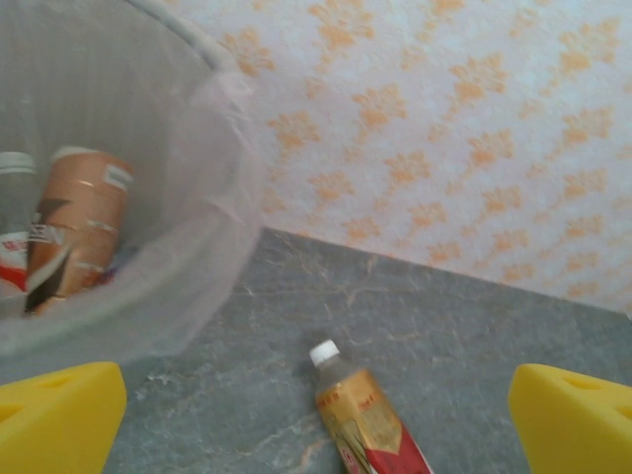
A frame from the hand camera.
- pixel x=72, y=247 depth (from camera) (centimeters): 27.2
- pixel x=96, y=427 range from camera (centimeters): 8.3
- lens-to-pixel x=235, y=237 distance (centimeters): 17.3
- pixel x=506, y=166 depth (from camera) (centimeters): 45.7
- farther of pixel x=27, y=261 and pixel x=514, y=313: pixel x=514, y=313
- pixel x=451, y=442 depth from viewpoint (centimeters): 45.9
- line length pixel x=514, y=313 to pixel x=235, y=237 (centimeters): 59.4
